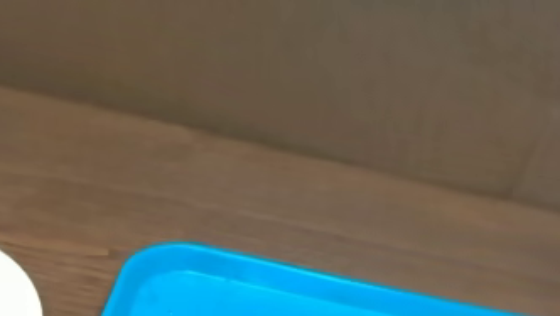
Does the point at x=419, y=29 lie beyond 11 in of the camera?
Yes

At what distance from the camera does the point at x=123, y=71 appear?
60.1 cm

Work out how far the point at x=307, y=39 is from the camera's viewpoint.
58.2 cm

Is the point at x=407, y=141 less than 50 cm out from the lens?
No

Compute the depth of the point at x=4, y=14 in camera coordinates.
57.6 cm

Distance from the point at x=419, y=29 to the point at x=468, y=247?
22.2 cm

